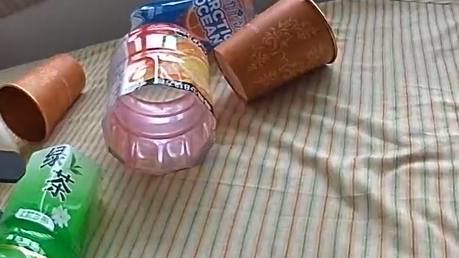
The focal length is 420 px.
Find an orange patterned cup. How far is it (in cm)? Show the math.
Position in the image: (283, 43)
Endpoints: (227, 80), (325, 17)
Span in the image = √((325 − 227)² + (80 − 17)²) = 117 px
Actual span ≈ 9.1 cm
Distance from the camera = focal length × actual span ÷ span in the image = 420 × 9.1 ÷ 117 = 32.7 cm
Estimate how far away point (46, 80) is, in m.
0.368
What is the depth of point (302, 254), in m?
0.229
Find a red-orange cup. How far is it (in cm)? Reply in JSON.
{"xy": [37, 101], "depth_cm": 34.8}
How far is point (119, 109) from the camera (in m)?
0.258
